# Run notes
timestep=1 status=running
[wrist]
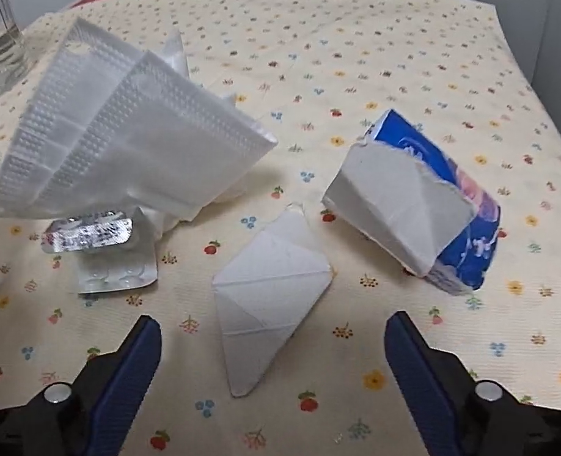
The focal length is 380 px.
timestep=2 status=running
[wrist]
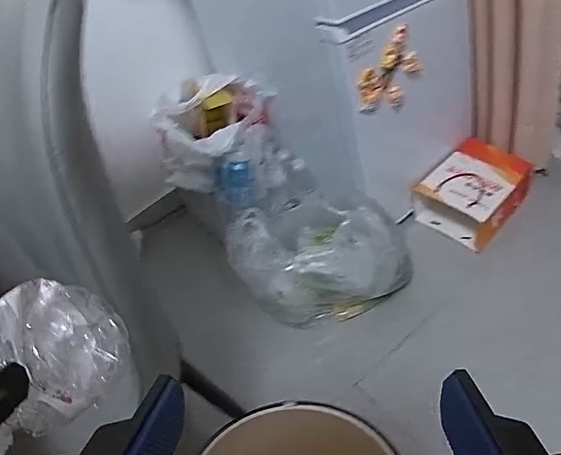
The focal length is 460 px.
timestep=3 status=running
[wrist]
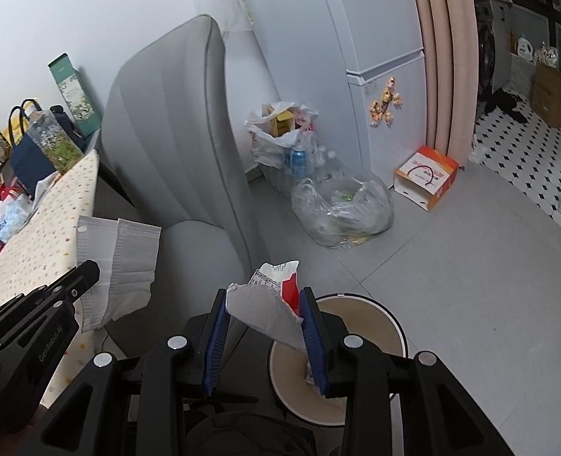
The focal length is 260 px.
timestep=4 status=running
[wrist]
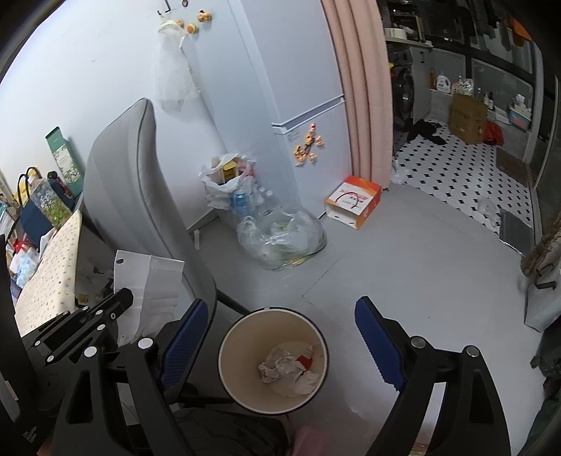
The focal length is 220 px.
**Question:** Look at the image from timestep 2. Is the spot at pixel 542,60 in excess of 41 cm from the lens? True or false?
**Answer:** true

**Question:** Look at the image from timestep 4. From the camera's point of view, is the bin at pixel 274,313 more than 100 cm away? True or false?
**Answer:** false

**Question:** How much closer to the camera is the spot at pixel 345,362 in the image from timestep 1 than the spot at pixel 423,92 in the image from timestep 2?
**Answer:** 84.0 cm

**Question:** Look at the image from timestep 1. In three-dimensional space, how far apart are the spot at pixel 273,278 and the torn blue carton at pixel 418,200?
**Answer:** 6.3 cm

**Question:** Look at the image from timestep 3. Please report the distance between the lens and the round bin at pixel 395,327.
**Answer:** 37.6 cm

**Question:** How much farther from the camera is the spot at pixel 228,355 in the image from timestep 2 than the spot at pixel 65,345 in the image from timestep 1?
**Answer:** 87.7 cm

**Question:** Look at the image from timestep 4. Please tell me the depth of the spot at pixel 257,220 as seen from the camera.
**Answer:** 95.2 cm

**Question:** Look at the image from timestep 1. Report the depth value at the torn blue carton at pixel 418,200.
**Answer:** 11.4 cm

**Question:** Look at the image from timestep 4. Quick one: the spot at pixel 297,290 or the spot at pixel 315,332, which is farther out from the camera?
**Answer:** the spot at pixel 297,290

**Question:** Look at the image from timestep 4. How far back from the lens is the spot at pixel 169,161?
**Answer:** 99.6 cm

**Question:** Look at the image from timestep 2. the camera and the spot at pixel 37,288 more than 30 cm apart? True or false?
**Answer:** false

